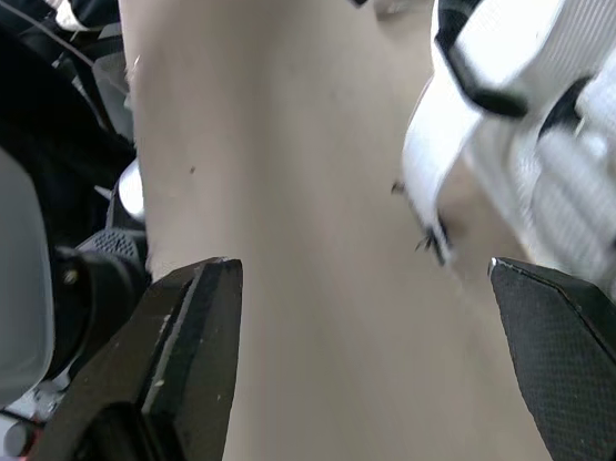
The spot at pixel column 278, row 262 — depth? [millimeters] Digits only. 139
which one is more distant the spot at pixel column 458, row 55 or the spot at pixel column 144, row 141 spot at pixel column 144, row 141
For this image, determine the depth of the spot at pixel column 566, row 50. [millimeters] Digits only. 79
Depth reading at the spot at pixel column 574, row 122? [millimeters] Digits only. 82
